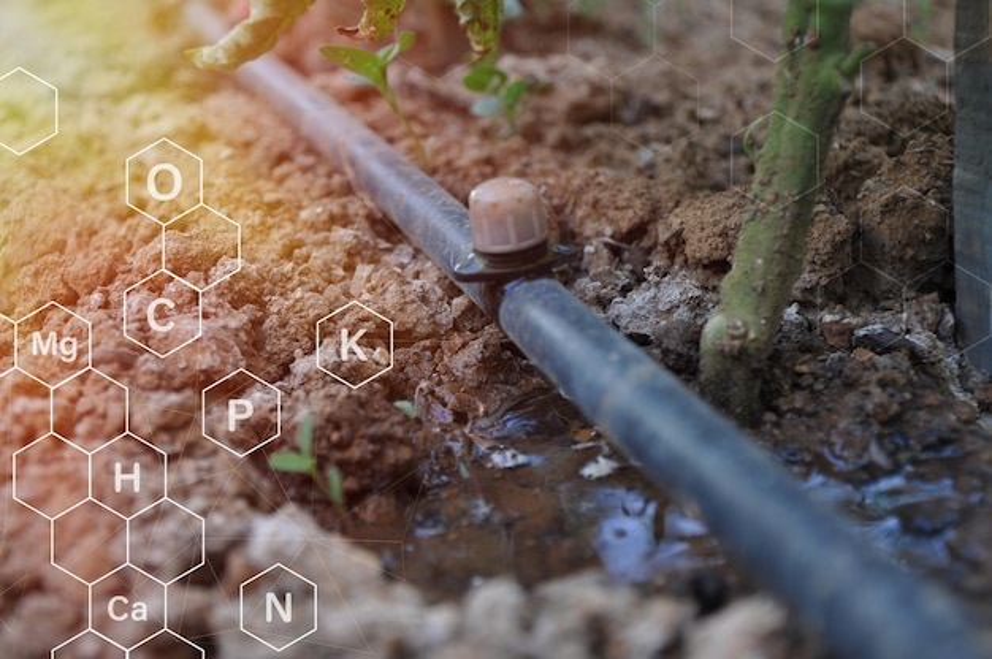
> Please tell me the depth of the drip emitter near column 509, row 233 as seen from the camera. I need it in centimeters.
Looking through the camera, the drip emitter near column 509, row 233 is about 40.9 cm away.
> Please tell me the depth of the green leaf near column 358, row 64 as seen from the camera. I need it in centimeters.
Looking through the camera, the green leaf near column 358, row 64 is about 52.7 cm away.
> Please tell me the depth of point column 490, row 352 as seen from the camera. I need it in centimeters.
Looking through the camera, point column 490, row 352 is about 45.1 cm away.
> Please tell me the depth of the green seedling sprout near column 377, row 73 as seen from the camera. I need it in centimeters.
Looking through the camera, the green seedling sprout near column 377, row 73 is about 53.3 cm away.
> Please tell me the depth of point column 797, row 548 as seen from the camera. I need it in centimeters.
Looking through the camera, point column 797, row 548 is about 32.5 cm away.
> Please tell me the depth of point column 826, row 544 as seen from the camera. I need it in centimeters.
Looking through the camera, point column 826, row 544 is about 32.3 cm away.
